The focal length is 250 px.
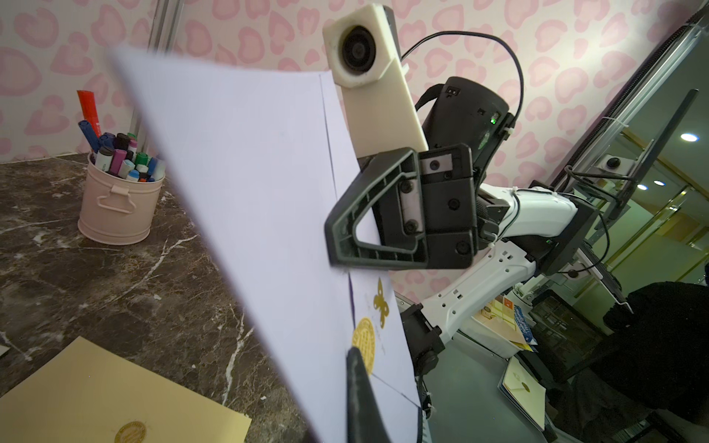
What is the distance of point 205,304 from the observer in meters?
0.408

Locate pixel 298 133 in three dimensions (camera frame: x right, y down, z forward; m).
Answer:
(-0.014, -0.024, 0.072)

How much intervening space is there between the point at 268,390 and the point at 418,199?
35.2cm

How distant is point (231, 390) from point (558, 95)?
0.861m

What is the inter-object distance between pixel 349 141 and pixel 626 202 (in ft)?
2.117

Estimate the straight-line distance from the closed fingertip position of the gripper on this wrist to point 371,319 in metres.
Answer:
0.024

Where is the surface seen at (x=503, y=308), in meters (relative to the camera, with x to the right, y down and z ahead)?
(0.564, 0.296, 0.891)

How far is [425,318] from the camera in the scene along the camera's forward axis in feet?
1.392

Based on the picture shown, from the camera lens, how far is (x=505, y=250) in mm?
431

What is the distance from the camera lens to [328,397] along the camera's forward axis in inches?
2.66

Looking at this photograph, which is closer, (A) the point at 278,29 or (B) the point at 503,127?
(B) the point at 503,127

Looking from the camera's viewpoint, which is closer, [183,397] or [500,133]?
[500,133]

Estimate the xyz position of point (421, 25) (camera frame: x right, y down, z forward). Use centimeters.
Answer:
(17.3, -42.1, 57.0)

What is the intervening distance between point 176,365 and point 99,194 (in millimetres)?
255

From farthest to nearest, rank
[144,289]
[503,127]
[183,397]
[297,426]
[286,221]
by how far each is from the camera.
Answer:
[144,289] → [297,426] → [183,397] → [503,127] → [286,221]

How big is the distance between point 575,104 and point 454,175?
69.7 centimetres

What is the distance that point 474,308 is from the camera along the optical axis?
42.2cm

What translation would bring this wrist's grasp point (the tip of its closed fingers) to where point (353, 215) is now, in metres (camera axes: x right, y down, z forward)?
(0.003, -0.052, 0.004)

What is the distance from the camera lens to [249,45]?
597mm

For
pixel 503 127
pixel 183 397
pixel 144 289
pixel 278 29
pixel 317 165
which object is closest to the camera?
pixel 317 165

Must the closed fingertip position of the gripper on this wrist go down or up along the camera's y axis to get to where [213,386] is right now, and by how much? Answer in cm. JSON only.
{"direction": "down", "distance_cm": 15.0}

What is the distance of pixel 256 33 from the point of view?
58.7cm

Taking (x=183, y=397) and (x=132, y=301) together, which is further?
(x=132, y=301)

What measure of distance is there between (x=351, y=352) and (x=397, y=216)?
0.248 feet

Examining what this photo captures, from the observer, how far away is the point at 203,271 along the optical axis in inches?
18.01

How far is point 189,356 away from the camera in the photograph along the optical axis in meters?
0.334

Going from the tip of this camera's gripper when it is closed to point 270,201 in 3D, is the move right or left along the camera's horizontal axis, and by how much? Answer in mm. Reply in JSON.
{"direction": "left", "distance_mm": 17}
